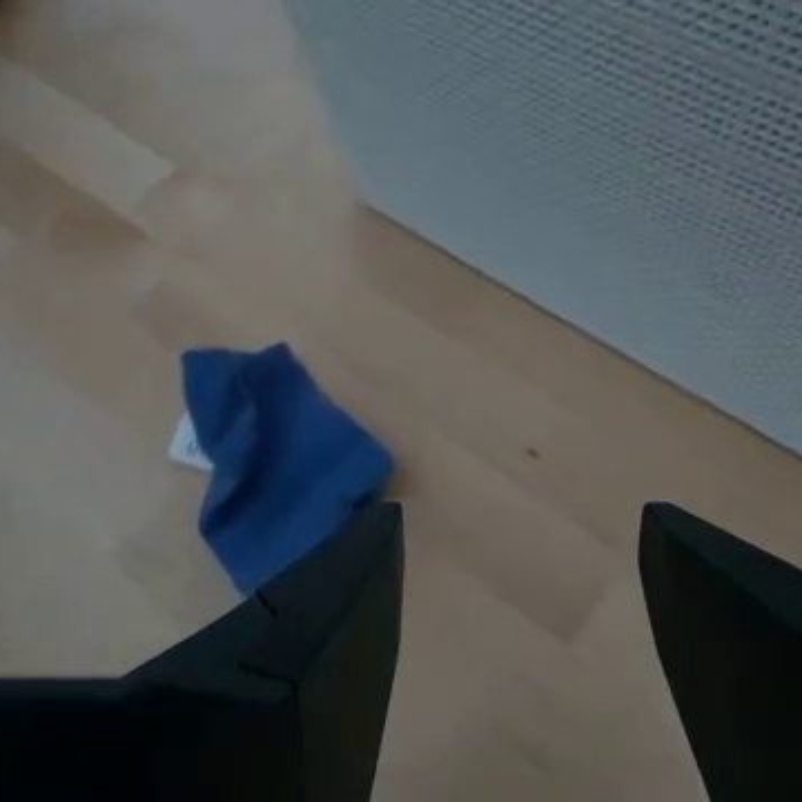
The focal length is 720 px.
(1) Is the cloth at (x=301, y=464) left or right of the gripper, and by how much (mm)?
Solution: left 74
(2) Robot self-check: advance 440 mm in gripper direction; still short of the cloth?
Solution: No
